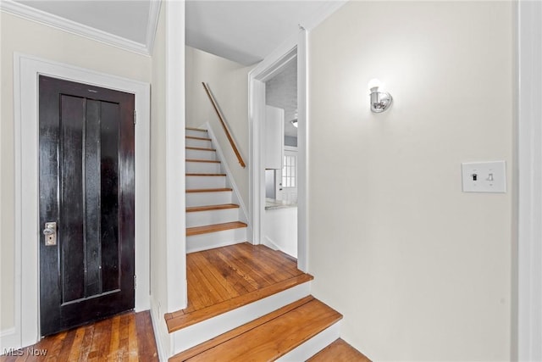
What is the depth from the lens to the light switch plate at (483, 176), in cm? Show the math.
Opposite edges: (461, 176), (506, 176)
Physical span across the line of sight ≈ 18.0 cm
Span in the image = 506 - 461 = 45 px
Focal length ≈ 220 px
Depth = focal length × physical span / span in the image = 220 × 18.0 / 45 = 88.0 cm
